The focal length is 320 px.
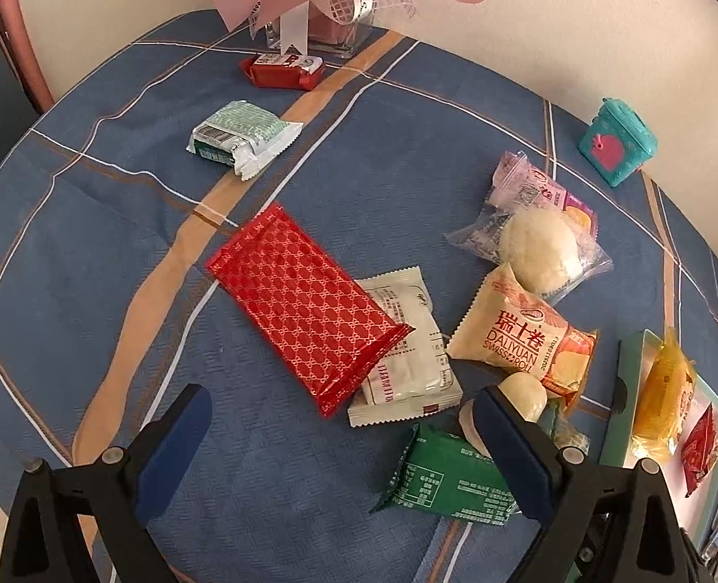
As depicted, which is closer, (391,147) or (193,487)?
(193,487)

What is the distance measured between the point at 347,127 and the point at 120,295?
0.22m

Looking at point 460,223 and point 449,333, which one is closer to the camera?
point 449,333

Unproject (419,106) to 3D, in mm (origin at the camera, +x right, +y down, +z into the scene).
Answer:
(60, -177, 269)

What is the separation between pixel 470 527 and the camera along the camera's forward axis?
0.14 meters

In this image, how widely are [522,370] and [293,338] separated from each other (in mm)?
126

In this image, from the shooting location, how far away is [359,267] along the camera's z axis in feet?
0.65

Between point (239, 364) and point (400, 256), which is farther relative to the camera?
point (400, 256)

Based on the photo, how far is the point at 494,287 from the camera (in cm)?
17.6

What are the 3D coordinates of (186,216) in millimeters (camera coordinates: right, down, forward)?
(-118, -53, 195)

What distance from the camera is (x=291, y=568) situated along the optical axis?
0.405ft

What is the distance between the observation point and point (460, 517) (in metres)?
0.13

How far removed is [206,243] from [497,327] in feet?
0.60

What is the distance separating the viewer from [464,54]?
33.9 centimetres

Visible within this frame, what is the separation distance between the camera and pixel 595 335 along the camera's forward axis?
16.7cm

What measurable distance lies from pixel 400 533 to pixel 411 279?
15.3cm

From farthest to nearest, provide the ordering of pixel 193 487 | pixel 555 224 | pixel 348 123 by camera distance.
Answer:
pixel 348 123, pixel 555 224, pixel 193 487

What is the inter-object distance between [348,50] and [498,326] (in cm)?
34.5

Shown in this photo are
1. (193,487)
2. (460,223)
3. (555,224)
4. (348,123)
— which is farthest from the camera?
(348,123)

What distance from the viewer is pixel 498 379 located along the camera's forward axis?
18.2 centimetres

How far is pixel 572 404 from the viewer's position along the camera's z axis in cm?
16.2

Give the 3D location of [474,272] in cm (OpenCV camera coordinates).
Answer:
(7.8, -1.3, 20.8)

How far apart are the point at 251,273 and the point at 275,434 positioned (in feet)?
0.30
